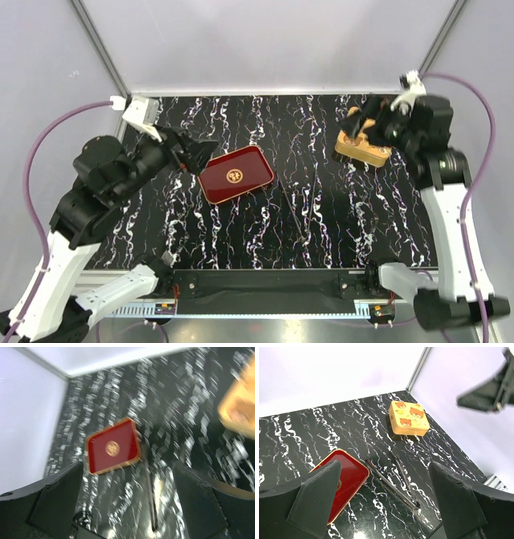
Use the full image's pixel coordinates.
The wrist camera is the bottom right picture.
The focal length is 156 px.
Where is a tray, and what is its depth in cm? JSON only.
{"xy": [348, 477], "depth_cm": 57.4}
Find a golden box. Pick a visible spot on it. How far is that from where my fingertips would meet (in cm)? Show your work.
Where the fingertips would meet: pixel (385, 464), depth ≈ 14.9 cm
Golden box: pixel (408, 418), depth ≈ 77.4 cm
Ahead = object depth - fingertip depth = 77.4 - 14.9 = 62.5 cm
Right of the fingertips ≈ 10.9 cm
Down from the fingertips ≈ -14.9 cm
Distance = √(ahead² + right² + down²) = √(62.5² + 10.9² + (-14.9)²) = 65.2 cm
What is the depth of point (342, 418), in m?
0.73
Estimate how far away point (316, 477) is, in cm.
9.6
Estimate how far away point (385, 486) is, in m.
0.60
